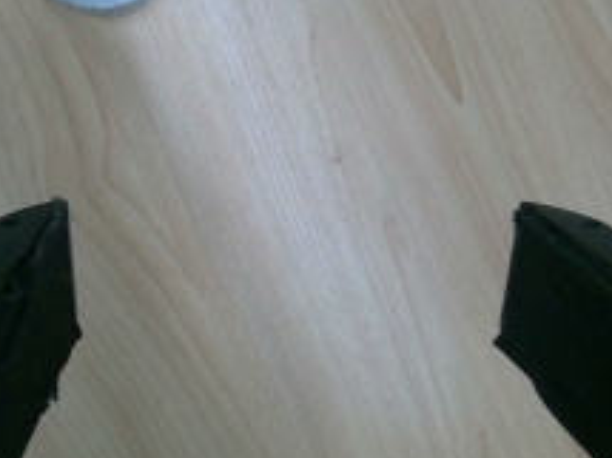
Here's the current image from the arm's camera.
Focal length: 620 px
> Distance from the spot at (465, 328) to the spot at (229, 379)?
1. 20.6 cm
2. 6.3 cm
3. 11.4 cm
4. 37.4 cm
3
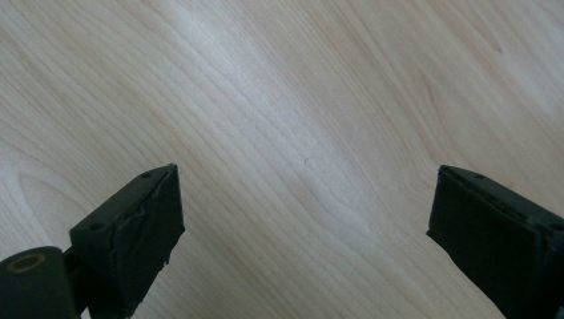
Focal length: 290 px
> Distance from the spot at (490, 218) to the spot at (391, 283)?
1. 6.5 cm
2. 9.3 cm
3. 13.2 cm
3
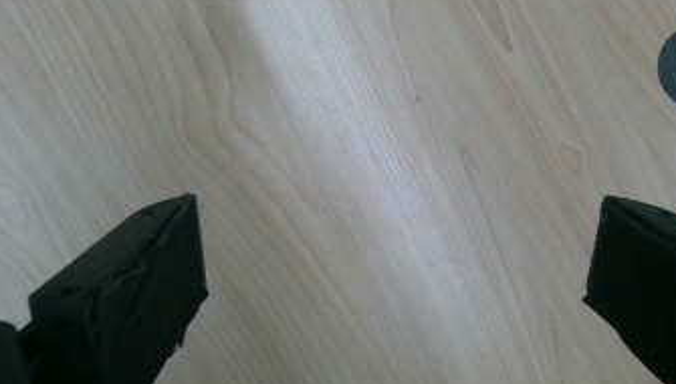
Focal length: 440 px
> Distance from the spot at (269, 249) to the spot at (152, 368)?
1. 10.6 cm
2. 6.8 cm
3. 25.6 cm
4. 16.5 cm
4
